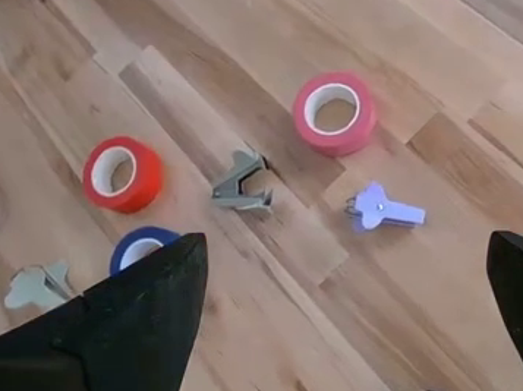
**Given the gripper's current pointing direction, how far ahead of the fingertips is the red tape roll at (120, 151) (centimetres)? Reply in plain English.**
About 29 cm.

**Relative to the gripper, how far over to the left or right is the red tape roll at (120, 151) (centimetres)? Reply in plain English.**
Probably 17 cm to the left.

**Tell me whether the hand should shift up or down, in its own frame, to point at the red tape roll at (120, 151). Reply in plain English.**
Shift down.

